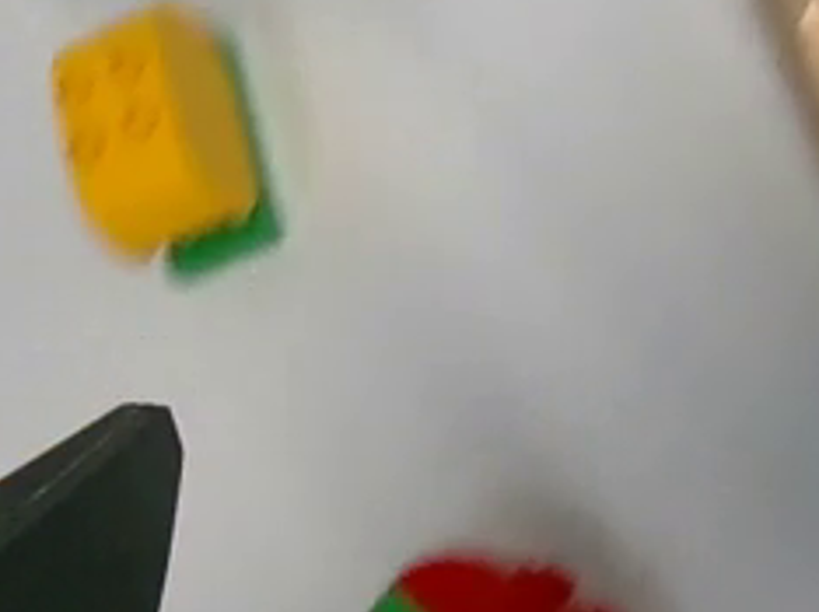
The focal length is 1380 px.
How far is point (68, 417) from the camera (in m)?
0.379
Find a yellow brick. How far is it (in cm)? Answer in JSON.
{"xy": [145, 89], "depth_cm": 34.1}
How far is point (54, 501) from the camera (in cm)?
11.5
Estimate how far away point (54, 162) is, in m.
0.403
